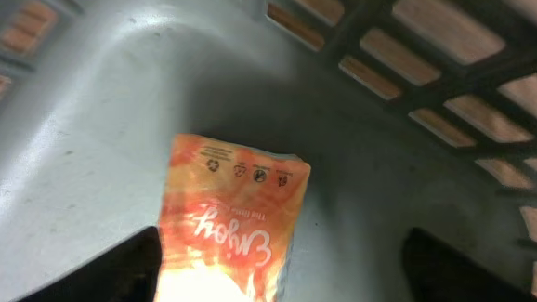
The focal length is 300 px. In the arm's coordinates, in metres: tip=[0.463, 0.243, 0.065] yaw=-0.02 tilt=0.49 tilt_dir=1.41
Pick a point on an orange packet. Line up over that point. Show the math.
Orange packet: pixel (236, 186)
Going straight down, the gripper lands at: (275, 230)
Gap right in the image ≈ -0.014 m
Gap up in the image ≈ 0.017 m
Image right, in the arm's axes = (cos(yaw), sin(yaw)) = (cos(-0.02), sin(-0.02)) = (1.000, -0.020)
Image up, in the arm's axes = (-sin(yaw), cos(yaw)) = (0.020, 1.000)
Move = gap right × image right + gap up × image up = -0.014 × (1.000, -0.020) + 0.017 × (0.020, 1.000) = (-0.014, 0.017) m
Target = tip + move = (0.463, 0.243) + (-0.014, 0.017) = (0.449, 0.260) m
Length of the move = √((-0.014)² + 0.017²) = 0.022 m
Lined up already (within 0.02 m)? 0.022 ≥ 0.02, so no
